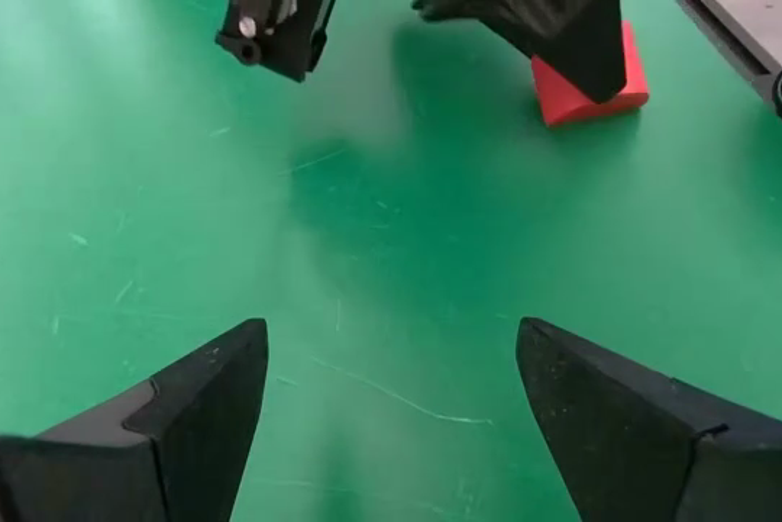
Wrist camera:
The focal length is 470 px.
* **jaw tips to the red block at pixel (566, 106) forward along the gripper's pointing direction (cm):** 8.7
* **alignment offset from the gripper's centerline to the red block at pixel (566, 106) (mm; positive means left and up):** [-70, 52]
